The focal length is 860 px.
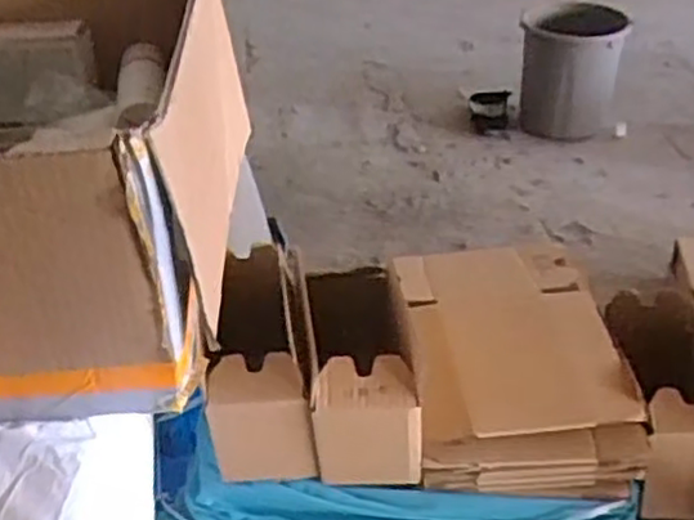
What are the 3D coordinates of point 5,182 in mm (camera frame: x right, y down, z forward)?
(-187, -43, 457)

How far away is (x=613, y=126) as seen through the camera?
2271 millimetres

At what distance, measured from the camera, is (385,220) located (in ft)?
6.251

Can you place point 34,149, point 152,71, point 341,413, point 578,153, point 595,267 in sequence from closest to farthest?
point 34,149
point 152,71
point 341,413
point 595,267
point 578,153

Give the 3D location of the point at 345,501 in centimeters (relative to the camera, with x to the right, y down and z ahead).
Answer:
(-0.2, 23.3, 82.9)

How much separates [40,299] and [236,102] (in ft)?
0.931

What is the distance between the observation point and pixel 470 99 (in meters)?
2.415

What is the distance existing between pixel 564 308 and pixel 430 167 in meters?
1.255

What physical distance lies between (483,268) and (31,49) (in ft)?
1.708

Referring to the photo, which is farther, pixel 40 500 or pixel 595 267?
pixel 595 267

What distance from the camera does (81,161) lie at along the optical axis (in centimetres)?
45.3

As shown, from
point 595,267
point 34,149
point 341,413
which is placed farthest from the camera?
point 595,267

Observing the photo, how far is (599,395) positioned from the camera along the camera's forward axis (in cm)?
82.4

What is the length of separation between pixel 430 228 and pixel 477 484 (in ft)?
3.668

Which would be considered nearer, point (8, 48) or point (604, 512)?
point (8, 48)

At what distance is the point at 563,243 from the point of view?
6.209ft

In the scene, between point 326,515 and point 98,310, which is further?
point 326,515

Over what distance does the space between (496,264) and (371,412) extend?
280 mm

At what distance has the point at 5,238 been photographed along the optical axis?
19.04 inches

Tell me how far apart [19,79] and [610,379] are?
0.609 metres

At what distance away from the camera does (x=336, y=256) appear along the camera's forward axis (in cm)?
181.4

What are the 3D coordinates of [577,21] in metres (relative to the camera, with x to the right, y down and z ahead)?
(0.569, -0.593, 2.183)

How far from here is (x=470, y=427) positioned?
796 mm
